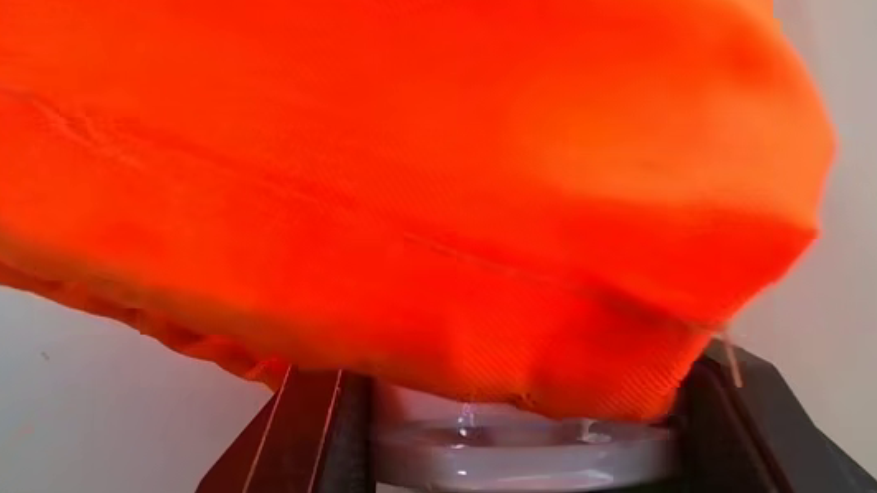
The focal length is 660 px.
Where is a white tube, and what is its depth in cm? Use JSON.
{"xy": [523, 454], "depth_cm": 6.4}
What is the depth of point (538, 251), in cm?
6.1
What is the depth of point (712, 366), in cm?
6.7
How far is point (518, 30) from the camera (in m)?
0.070
